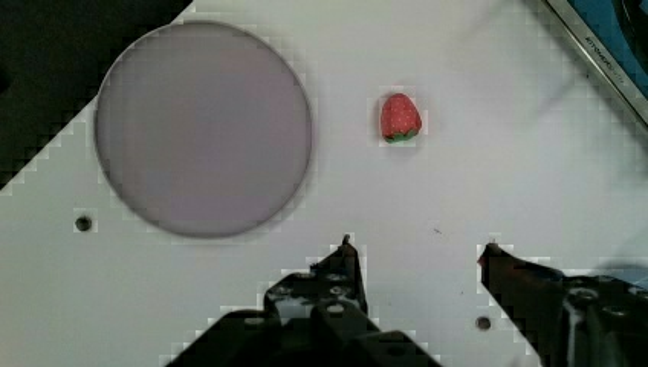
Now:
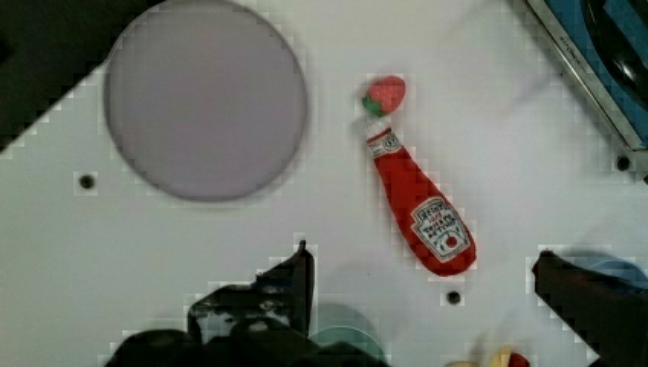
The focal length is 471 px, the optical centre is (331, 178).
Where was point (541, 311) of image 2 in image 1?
hidden
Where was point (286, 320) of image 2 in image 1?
on the gripper
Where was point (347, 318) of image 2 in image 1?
hidden
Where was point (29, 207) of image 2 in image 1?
out of view
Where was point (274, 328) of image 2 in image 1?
on the gripper
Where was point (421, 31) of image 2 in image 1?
out of view
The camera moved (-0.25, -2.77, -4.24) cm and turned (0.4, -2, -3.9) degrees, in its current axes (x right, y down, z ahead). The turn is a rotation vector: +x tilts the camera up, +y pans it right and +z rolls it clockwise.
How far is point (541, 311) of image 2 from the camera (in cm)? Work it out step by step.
Match in image 1: hidden, so can't triangulate
Depth ≈ 54.5 cm
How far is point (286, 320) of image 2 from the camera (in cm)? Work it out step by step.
Match in image 1: it moves with the camera, so can't triangulate
Depth ≈ 10.9 cm
